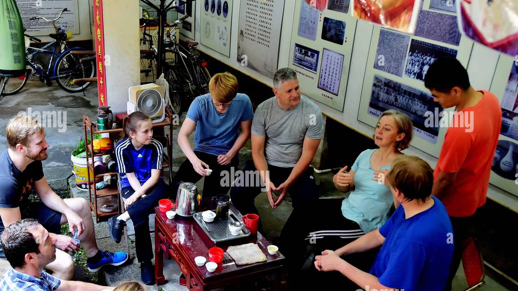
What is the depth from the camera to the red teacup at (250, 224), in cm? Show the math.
Opposite edges: (252, 213), (252, 234)
Physical span across the view ≈ 15.3 cm
Span in pixels = 234 - 213 = 21 px
Focal length ≈ 480 px
Depth = focal length * physical span / span in pixels = 480 * 15.3 / 21 = 349.7 cm
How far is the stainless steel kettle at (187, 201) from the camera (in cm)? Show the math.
Opposite edges: (187, 182), (187, 217)
Physical span across the view ≈ 26.4 cm
Span in pixels = 217 - 182 = 35 px
Depth = focal length * physical span / span in pixels = 480 * 26.4 / 35 = 362.1 cm
